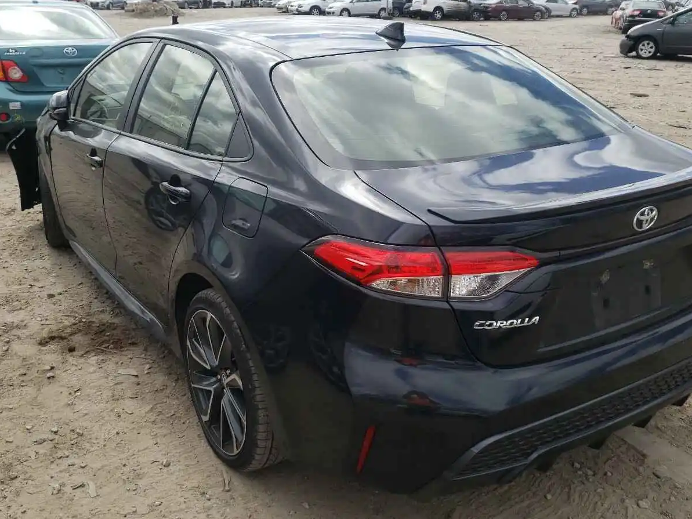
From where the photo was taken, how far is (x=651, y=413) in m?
2.56

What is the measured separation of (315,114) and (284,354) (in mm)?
888

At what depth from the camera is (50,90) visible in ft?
25.2

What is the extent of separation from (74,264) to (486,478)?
3742 millimetres

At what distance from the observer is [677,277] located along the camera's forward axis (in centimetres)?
254

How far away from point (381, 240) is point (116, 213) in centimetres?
193

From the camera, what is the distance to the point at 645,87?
13.7 m

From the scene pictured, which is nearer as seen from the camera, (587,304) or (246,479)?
(587,304)

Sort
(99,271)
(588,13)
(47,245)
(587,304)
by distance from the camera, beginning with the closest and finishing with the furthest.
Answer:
1. (587,304)
2. (99,271)
3. (47,245)
4. (588,13)

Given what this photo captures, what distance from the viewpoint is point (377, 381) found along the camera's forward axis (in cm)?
219

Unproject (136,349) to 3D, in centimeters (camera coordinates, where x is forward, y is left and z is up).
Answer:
(401, 112, -49)

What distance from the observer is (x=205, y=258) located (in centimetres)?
277

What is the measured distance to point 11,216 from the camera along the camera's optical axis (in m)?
6.21

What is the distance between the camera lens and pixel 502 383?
2189mm

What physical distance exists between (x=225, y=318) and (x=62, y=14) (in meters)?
7.31

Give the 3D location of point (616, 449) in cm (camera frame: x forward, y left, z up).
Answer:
(308, -112, -79)

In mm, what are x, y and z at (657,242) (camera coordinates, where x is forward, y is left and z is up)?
(2408, -1004, 56)

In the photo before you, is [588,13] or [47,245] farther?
[588,13]

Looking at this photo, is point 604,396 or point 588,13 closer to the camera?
point 604,396

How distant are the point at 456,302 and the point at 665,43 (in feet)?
62.9

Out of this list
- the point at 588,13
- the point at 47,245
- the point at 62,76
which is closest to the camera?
the point at 47,245

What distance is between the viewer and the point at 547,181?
2.37 metres

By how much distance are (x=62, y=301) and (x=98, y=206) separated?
0.98 metres
